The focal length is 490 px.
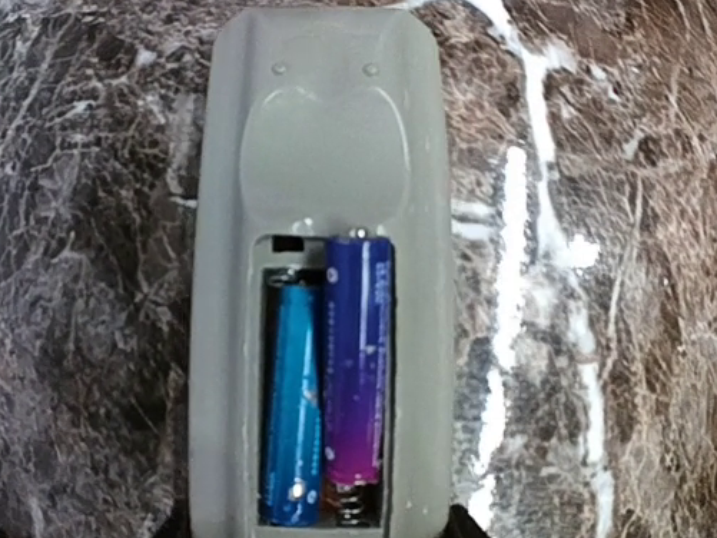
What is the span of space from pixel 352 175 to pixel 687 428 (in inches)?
4.23

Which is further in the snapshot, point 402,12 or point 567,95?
point 567,95

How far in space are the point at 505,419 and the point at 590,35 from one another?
0.353 ft

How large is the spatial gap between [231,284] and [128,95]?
62mm

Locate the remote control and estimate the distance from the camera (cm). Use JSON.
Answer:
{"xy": [319, 143], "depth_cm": 8.6}

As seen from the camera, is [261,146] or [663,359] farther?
[663,359]

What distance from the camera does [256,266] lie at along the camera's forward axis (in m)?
0.08

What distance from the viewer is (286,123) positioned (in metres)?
0.09

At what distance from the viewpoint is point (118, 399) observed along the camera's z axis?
3.78 inches

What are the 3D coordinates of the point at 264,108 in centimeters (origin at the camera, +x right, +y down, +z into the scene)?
(-1.7, -3.0, 8.7)

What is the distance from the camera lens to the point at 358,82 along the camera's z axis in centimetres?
8.9

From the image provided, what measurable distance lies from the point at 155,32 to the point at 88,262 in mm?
63

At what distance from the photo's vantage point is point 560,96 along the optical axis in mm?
116

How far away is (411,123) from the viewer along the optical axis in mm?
89

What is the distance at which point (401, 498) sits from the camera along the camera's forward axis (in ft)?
0.26

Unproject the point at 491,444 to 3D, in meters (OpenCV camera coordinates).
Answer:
(0.030, 0.038, 0.101)

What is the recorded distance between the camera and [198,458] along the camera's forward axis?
0.261 feet

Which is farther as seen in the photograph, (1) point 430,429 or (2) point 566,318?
(2) point 566,318
